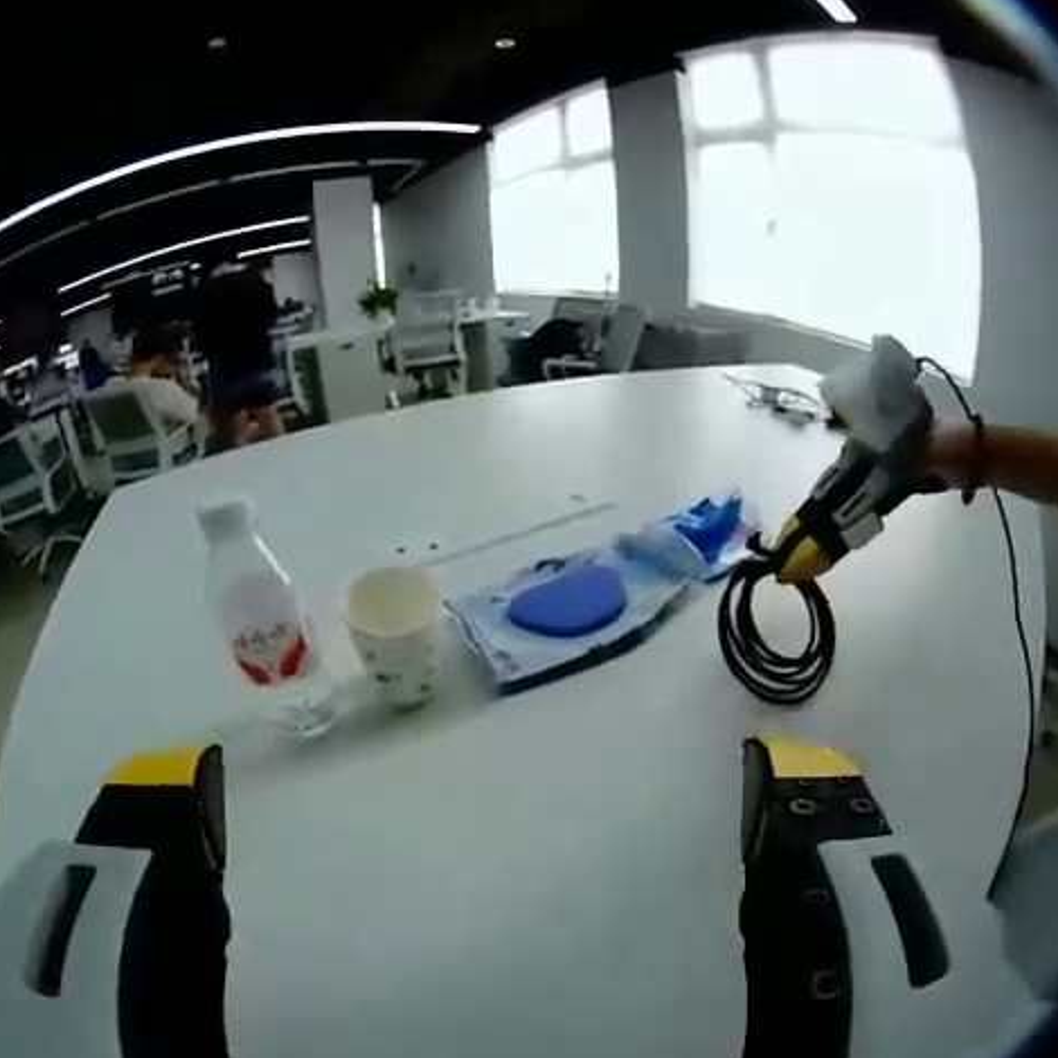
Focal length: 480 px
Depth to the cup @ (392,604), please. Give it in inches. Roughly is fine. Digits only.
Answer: 13
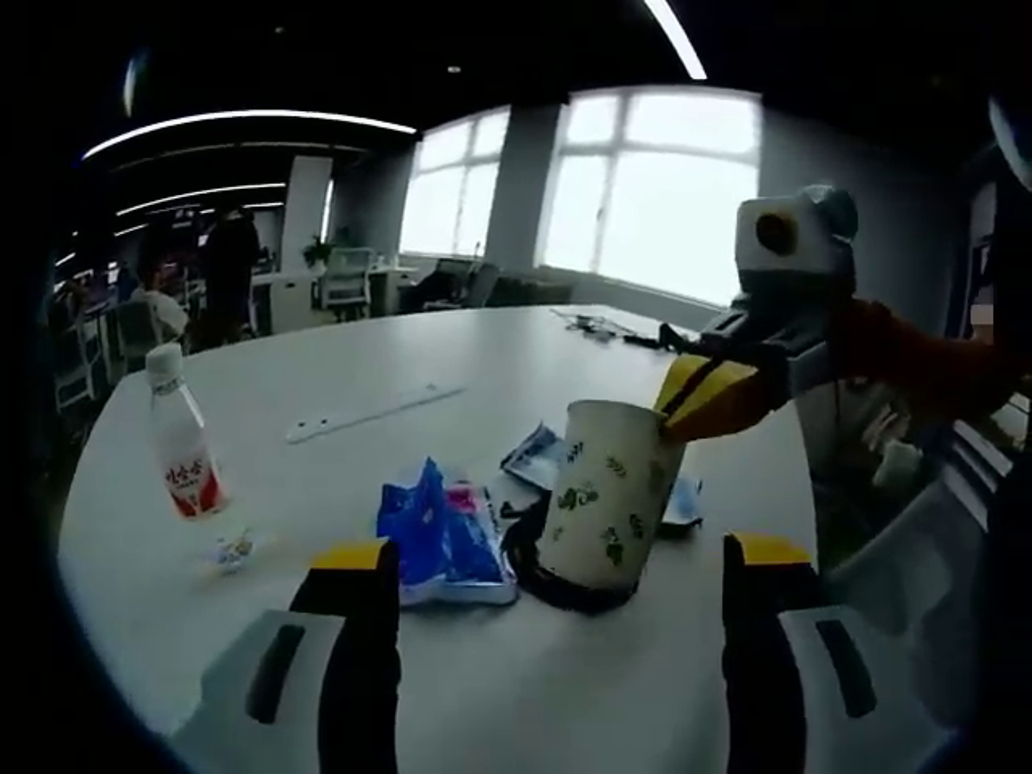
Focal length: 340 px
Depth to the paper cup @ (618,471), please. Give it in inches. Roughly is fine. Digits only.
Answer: 5
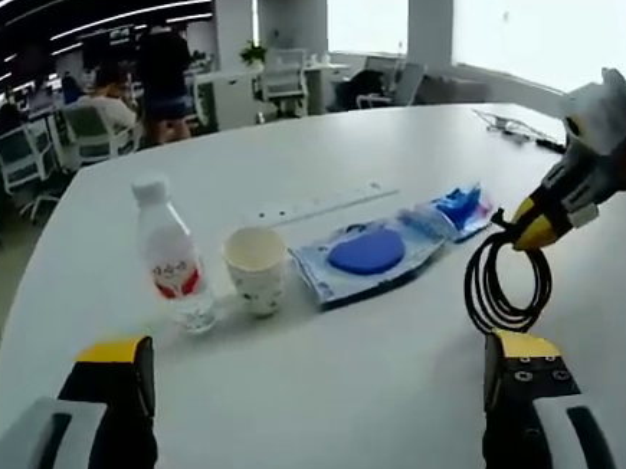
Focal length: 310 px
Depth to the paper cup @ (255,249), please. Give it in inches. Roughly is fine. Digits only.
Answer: 13
